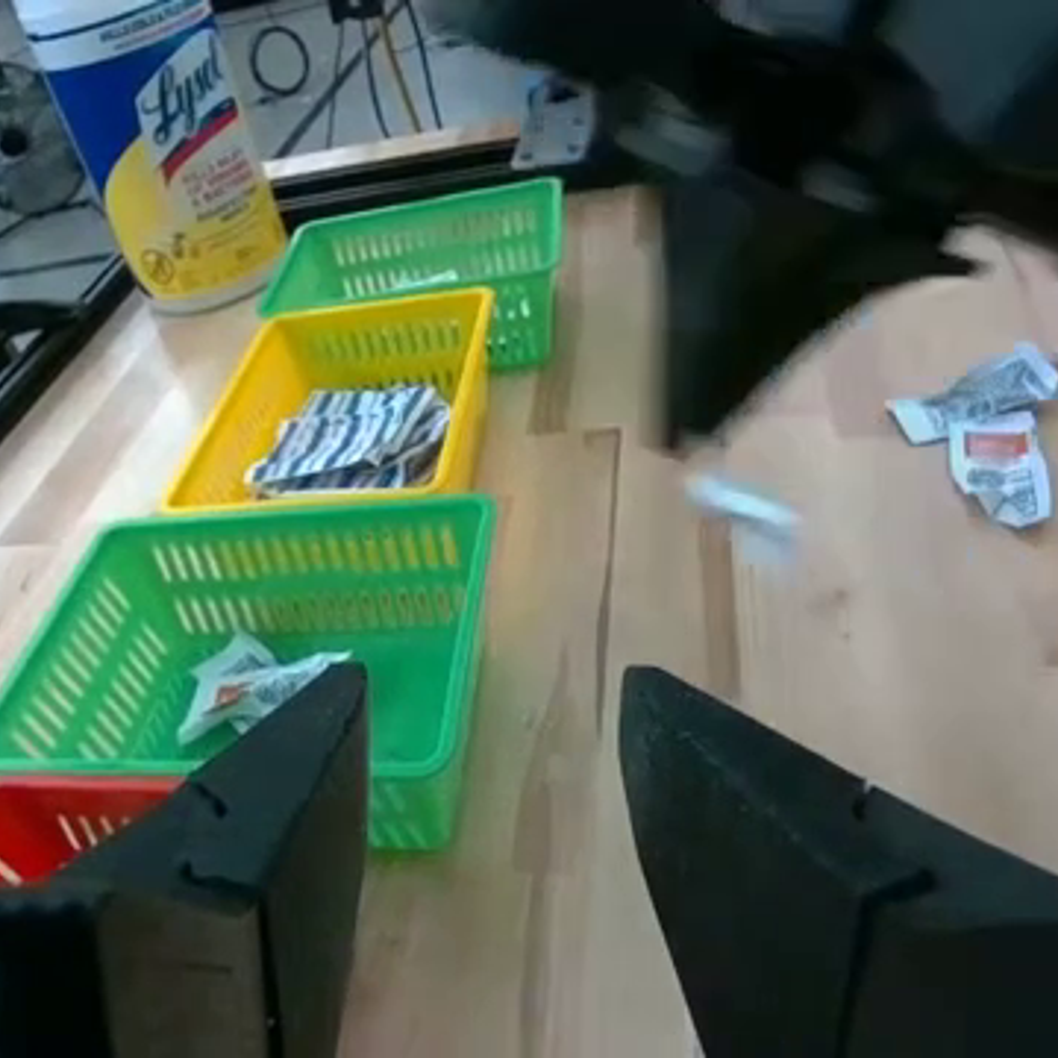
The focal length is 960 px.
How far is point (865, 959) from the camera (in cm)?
5.9
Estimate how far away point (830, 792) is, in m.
0.074
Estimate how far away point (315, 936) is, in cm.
7.8
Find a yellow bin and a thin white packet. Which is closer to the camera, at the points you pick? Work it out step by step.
Yellow bin: at (407, 339), depth ≈ 46.0 cm
Thin white packet: at (1000, 468), depth ≈ 35.0 cm
Depths: 35.0 < 46.0
Answer: thin white packet
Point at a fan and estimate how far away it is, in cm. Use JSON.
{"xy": [1, 127], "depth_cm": 355.0}
